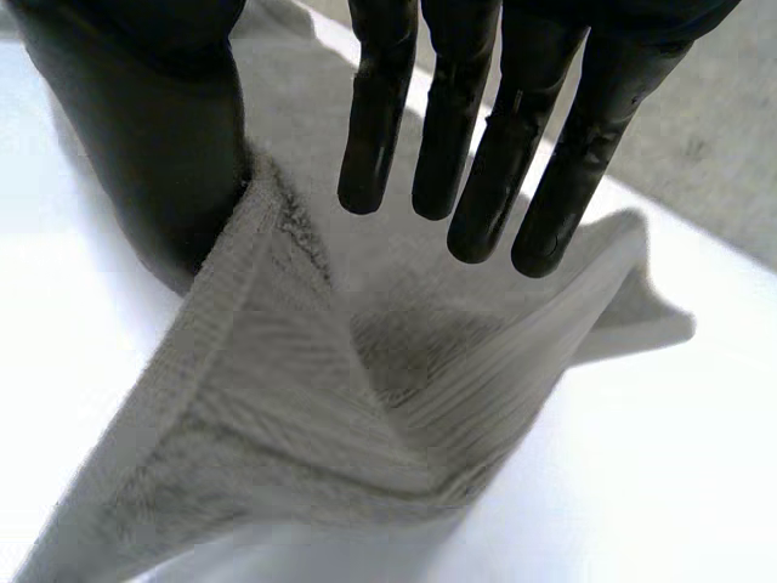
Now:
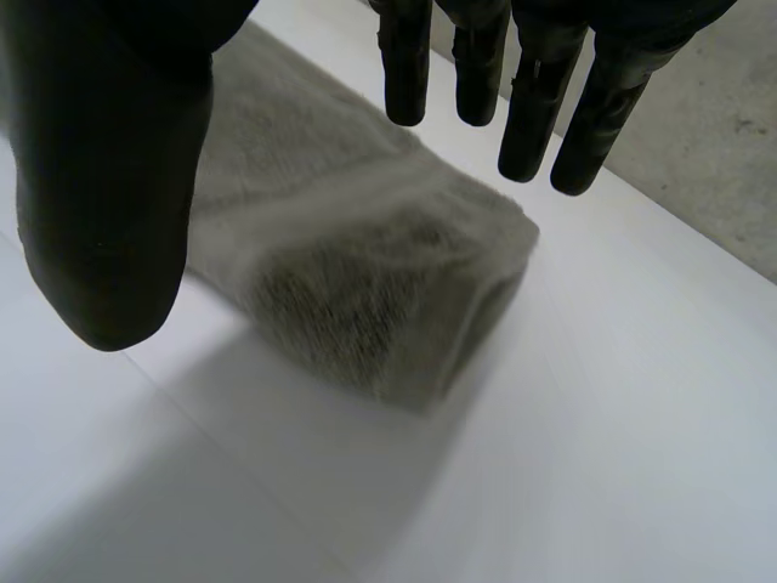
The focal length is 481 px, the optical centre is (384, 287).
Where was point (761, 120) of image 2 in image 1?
out of view
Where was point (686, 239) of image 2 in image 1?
out of view
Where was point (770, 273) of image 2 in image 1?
out of view
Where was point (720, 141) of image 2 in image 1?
out of view
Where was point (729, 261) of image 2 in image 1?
out of view
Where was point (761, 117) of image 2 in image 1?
out of view
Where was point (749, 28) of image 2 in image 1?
out of view
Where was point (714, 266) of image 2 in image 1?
out of view
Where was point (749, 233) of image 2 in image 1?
out of view
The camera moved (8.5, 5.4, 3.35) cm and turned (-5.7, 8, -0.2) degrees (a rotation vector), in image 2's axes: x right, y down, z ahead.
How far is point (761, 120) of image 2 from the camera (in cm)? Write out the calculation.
Same point in image 1: out of view, so can't triangulate
Depth ~ 46.5 cm
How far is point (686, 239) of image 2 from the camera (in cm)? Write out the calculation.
Same point in image 1: out of view, so can't triangulate
Depth ~ 49.0 cm
